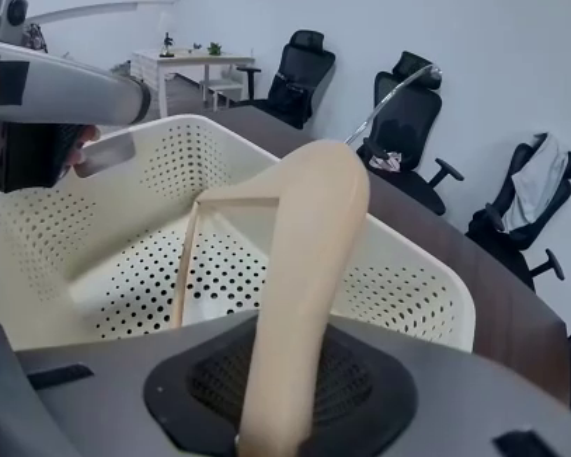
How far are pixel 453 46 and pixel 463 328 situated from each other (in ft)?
5.636

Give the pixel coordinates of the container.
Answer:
(80,216)

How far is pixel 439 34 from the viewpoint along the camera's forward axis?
2.830 ft

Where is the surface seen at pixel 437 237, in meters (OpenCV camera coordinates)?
(0.326, 0.025, 0.402)

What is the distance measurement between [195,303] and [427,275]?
24.0 centimetres

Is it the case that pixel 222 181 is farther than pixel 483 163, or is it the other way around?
pixel 483 163

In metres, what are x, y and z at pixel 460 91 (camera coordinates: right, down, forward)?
(1.148, -0.868, 0.973)

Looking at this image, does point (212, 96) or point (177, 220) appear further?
point (212, 96)

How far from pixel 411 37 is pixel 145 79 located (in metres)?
2.315

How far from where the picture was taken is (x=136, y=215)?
0.849 ft

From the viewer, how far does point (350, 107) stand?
1585 millimetres

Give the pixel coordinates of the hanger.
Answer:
(312,246)

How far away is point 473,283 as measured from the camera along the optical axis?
33.1 cm

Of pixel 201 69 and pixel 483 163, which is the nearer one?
pixel 483 163

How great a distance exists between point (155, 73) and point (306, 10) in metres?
1.456

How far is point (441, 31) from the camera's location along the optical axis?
0.846 metres

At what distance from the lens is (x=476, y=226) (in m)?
1.020

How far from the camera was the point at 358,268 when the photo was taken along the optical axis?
0.210m

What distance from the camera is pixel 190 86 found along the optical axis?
120.36 inches
